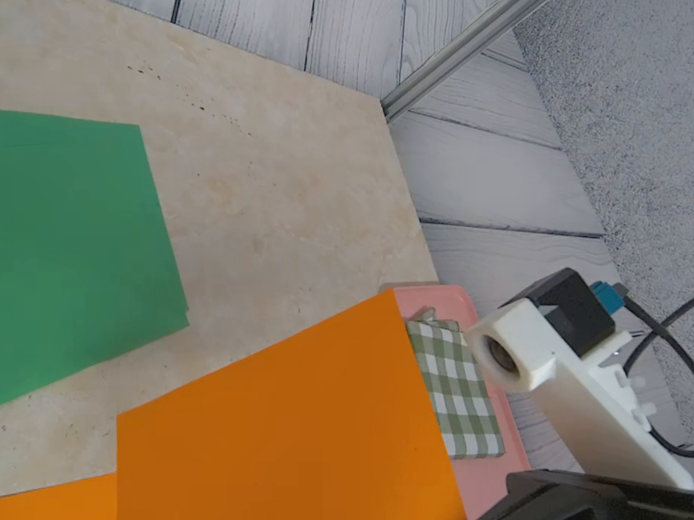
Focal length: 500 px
In terms of distance to the camera, between pixel (19, 410) and pixel (383, 320) the larger belongs to pixel (19, 410).
Relative to the camera, pixel (1, 85) sits at a depth of 38.1 cm.
Compared with pixel (30, 312), pixel (271, 205) is farther from the lens by 25.2 cm.
Pixel (381, 7) sits 74.8 cm from the camera.
The distance from the camera to pixel (228, 67) is 61.9 cm.
